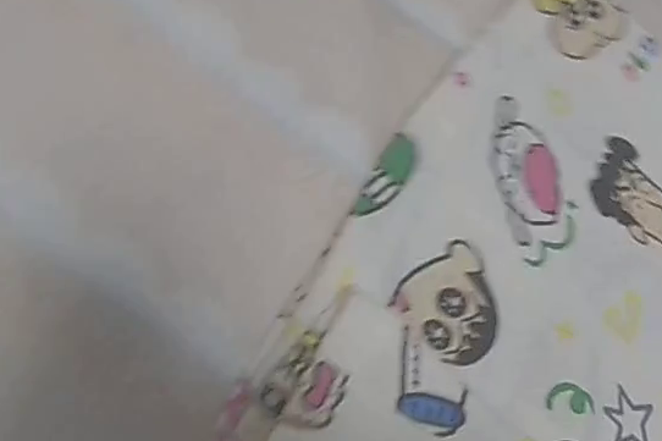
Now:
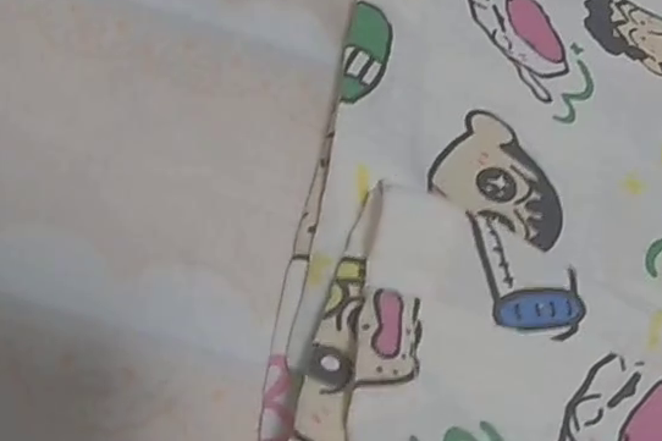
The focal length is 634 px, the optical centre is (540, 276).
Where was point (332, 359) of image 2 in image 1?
[274, 397]
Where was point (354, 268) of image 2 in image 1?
[313, 339]
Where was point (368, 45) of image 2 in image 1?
[392, 171]
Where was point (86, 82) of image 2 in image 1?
[181, 141]
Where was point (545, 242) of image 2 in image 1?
[467, 359]
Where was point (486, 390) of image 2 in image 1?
out of view
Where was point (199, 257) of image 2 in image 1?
[218, 293]
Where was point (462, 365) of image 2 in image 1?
[359, 430]
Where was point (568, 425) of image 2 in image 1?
out of view
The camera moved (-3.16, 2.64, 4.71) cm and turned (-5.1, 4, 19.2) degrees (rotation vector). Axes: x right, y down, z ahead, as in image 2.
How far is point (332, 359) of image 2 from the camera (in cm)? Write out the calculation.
In image 1: (274, 397)
Lens distortion: too large to triangulate
Depth by eye: about 11.2 cm
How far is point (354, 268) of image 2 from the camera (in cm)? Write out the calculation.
In image 1: (313, 339)
Lens distortion: too large to triangulate
Depth by eye: about 12.4 cm
